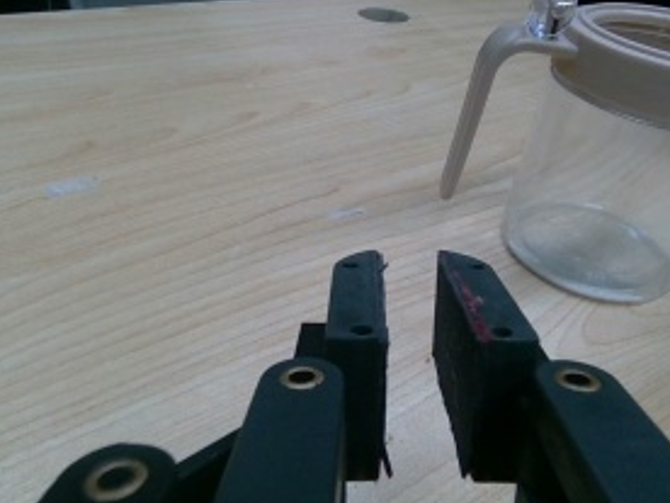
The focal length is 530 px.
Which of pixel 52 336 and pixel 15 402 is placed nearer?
pixel 15 402

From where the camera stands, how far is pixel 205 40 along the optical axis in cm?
41.4

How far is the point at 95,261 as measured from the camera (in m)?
0.208

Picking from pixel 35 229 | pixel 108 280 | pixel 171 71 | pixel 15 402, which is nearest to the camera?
pixel 15 402

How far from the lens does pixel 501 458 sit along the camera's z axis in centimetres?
7.8

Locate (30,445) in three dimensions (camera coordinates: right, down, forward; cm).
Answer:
(-8.4, 5.4, 14.7)

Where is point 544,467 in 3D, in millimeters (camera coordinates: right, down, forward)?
(28, 29, 68)

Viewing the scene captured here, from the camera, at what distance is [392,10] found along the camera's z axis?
522mm

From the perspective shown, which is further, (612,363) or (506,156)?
(506,156)

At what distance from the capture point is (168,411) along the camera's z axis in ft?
0.519

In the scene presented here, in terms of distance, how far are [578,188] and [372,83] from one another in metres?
0.213

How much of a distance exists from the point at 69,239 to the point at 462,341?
18.6cm

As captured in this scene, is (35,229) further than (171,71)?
No

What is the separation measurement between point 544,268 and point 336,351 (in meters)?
0.162

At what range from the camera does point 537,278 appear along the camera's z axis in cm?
21.7

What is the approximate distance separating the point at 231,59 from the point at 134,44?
0.074 meters

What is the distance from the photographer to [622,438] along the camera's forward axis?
0.190 feet

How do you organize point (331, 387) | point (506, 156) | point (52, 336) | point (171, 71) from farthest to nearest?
point (171, 71)
point (506, 156)
point (52, 336)
point (331, 387)

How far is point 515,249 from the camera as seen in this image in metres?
0.224

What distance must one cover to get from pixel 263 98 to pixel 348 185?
11.0 cm

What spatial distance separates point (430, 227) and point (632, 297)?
0.290 feet

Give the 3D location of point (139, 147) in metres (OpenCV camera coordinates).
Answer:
(-0.101, -0.054, 0.279)

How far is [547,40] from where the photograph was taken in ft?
0.572
